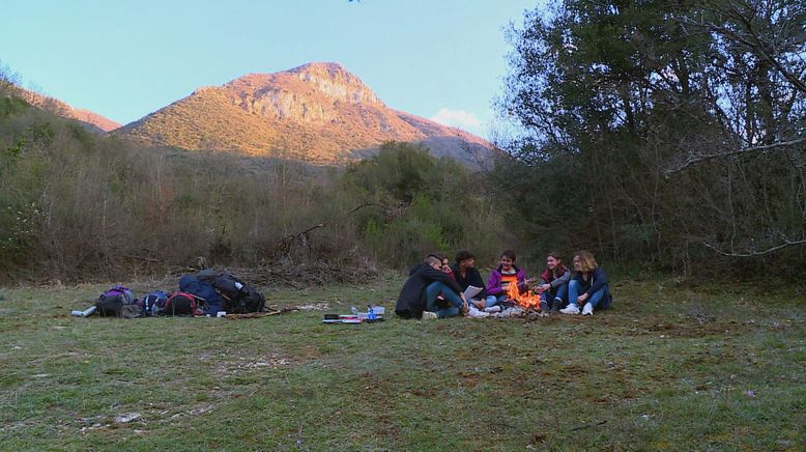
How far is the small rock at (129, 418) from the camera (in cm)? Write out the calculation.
Opposite edges: (114, 421), (141, 415)
Actual span ~ 17.7 cm
Apparent span = sqrt((141 - 114)**2 + (421 - 415)**2) = 28 px
Focal length ~ 610 px
Depth = focal length * actual span / apparent span = 610 * 17.7 / 28 = 385.6 cm
